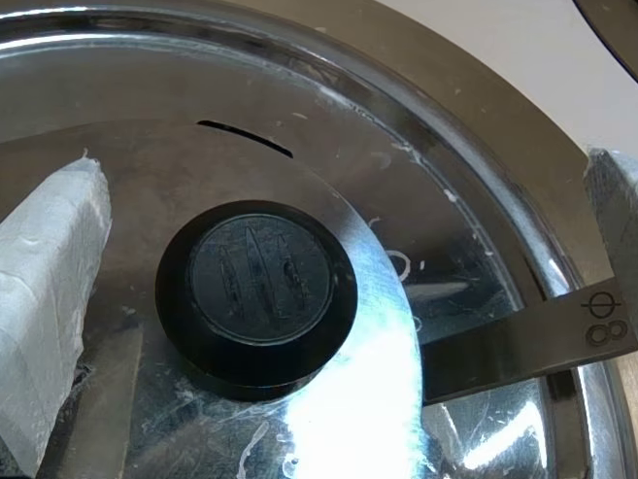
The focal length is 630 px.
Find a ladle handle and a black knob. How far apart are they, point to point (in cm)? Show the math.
Ladle handle: at (527, 341), depth ~ 14.0 cm
Black knob: at (258, 290), depth ~ 13.7 cm
Difference in the image plane ~ 6.1 cm
Depth difference = 14.0 - 13.7 = 0.3 cm
Total distance = sqrt(difference in the image plane**2 + depth difference**2) = sqrt(6.1**2 + 0.3**2) = 6.1 cm
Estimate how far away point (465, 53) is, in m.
0.215
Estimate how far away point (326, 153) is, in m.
0.191
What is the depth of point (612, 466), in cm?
14.7
